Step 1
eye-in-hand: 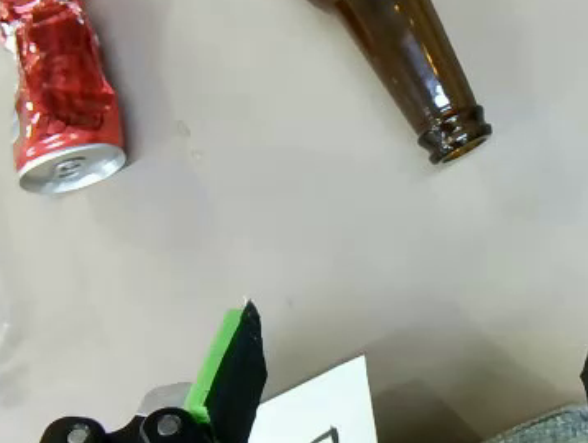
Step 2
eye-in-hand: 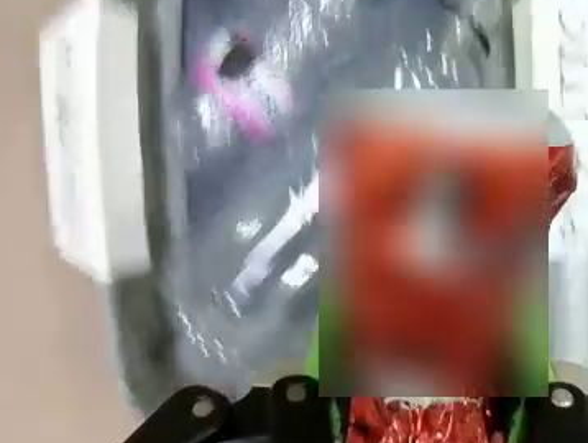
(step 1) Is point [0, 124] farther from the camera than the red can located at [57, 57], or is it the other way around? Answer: point [0, 124]
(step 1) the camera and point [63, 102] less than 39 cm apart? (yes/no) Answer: yes
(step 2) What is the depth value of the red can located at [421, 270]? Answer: 11.2 cm
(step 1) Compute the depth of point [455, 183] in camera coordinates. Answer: 24.4 cm
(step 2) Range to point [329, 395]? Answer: 11.3 cm
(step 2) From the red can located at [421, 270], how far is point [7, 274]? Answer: 37.9 cm
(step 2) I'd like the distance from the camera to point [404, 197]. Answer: 11.4 cm
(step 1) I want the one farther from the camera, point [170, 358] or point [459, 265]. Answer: point [170, 358]
